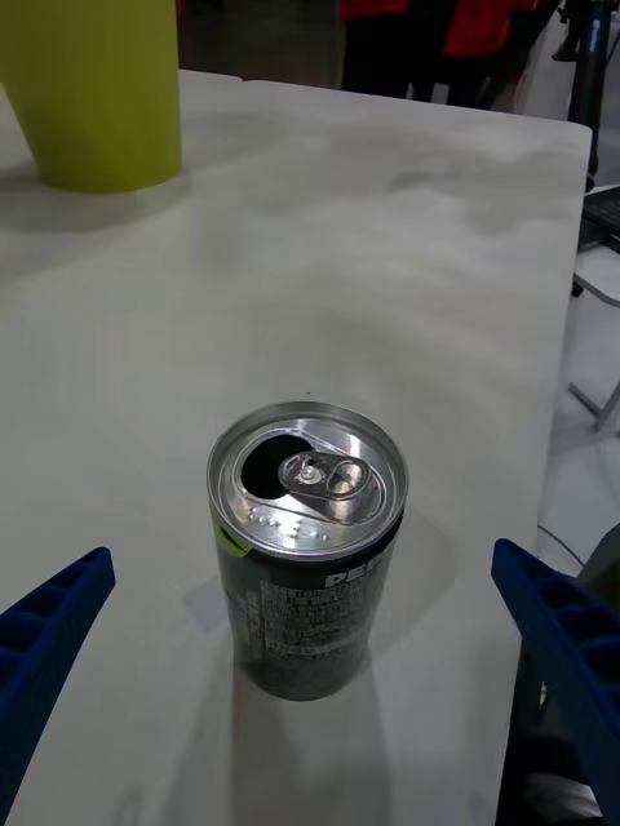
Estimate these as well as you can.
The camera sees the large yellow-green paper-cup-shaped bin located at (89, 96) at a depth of 46.3 cm.
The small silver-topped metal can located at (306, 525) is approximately 4.6 cm in width.
